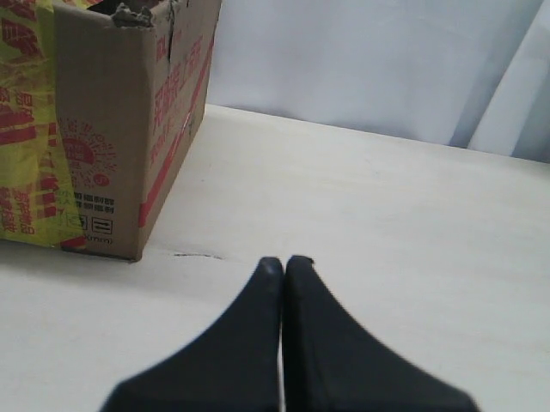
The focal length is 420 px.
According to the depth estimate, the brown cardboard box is 27.5 cm from the camera.
